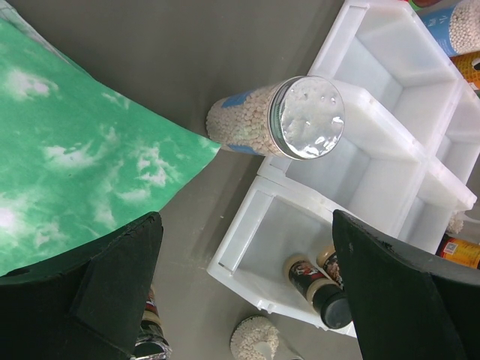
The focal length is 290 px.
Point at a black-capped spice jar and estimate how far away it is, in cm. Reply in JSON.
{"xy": [322, 292], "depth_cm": 30.9}
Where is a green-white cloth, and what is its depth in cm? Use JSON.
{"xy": [91, 161], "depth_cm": 25.3}
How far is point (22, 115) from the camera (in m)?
0.224
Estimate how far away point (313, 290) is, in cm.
32.3
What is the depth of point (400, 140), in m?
0.342
